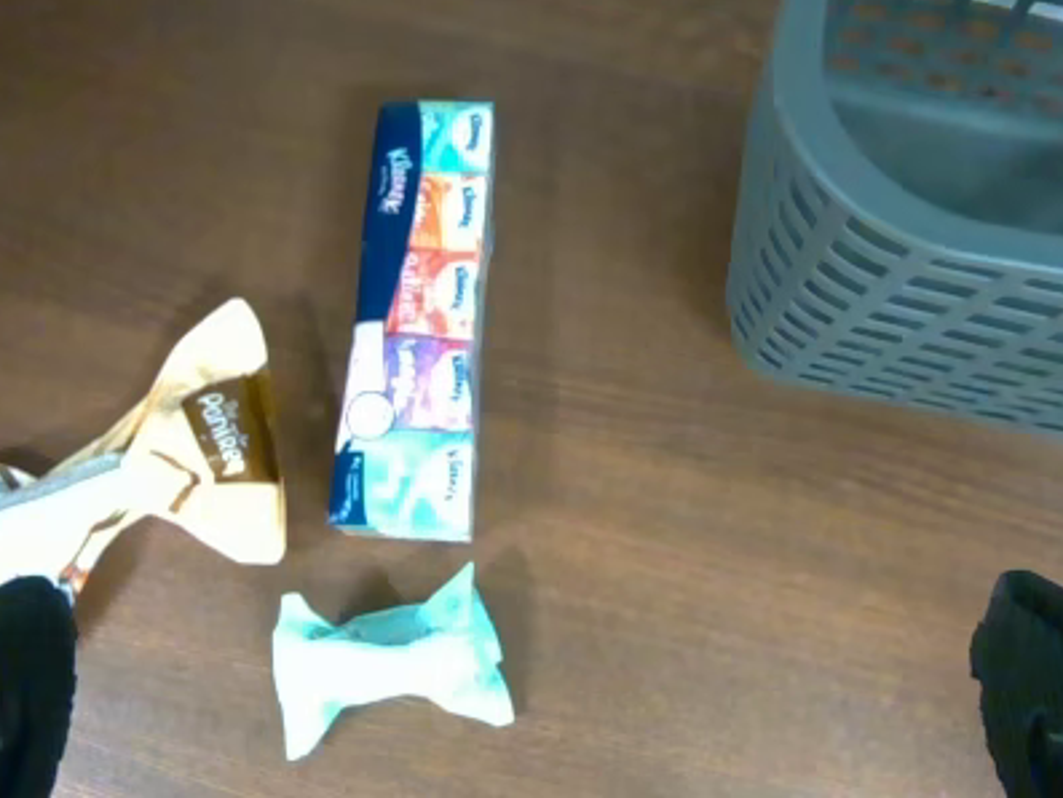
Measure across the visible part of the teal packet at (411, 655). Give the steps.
Real size ≈ 11.4 cm
Endpoints: (273, 679), (495, 642)
Apparent size = √((495 - 273)² + (679 - 642)²) = 225 px
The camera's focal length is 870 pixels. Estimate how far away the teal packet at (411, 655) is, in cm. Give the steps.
Distance = focal length · real size / apparent size = 870 · 11.4 / 225 = 44.1 cm
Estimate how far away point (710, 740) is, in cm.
47.3
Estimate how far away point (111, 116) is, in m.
0.59
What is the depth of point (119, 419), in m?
0.52
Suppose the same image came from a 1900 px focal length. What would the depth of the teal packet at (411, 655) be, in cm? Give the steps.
Distance = focal length · real size / apparent size = 1900 · 11.4 / 225 = 96.3 cm
